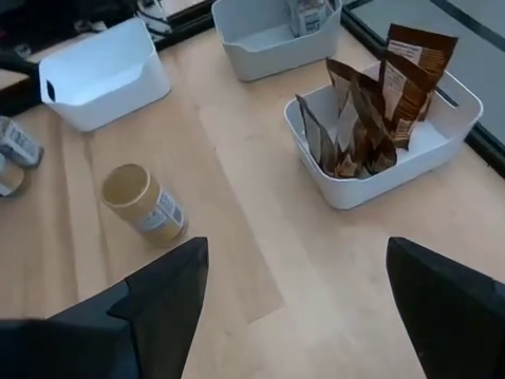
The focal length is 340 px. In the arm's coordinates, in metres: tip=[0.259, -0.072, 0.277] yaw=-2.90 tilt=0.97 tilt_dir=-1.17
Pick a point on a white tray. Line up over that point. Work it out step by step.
White tray: at (438, 133)
Spot straight below the gripper: (342, 366)
Offset right in the image ≈ 0.158 m
Offset up in the image ≈ 0.270 m
Image right, in the arm's axes = (cos(yaw), sin(yaw)) = (cos(-2.90), sin(-2.90)) = (-0.971, -0.239)
Image up, in the arm's axes = (-sin(yaw), cos(yaw)) = (0.239, -0.971)
Move = offset right × image right + offset up × image up = 0.158 × (-0.971, -0.239) + 0.270 × (0.239, -0.971) = (-0.089, -0.300) m
New position = tip + move = (0.259, -0.072) + (-0.089, -0.300) = (0.170, -0.372) m
Length of the move = √((-0.089)² + (-0.300)²) = 0.313 m
Already lined up (within 0.02 m)? 0.313 ≥ 0.02, so no
